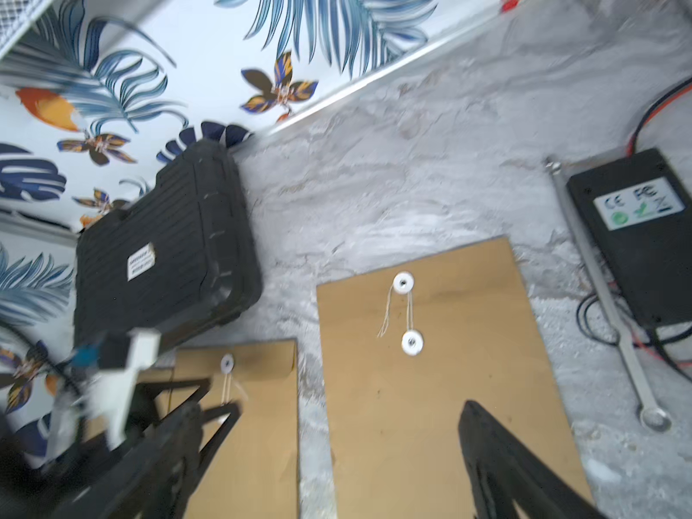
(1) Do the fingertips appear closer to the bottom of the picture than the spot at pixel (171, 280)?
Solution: Yes.
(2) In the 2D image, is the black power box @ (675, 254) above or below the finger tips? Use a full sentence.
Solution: The black power box @ (675, 254) appears above the finger tips in the 2D image.
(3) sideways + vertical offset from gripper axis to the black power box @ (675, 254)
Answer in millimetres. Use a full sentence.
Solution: Move the gripper 286 millimetres to the right and 21 millimetres down.
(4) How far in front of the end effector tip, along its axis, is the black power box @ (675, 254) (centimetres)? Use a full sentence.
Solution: Ignoring sideways offset, the black power box @ (675, 254) is ahead of the fingertips along the gripper's pointing direction by 15.7 centimetres.
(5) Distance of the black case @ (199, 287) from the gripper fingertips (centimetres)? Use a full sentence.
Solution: Measured from the fingertips, the black case @ (199, 287) is 35.4 centimetres away.
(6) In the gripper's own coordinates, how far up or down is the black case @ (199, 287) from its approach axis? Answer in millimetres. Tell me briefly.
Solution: Shift 128 millimetres down.
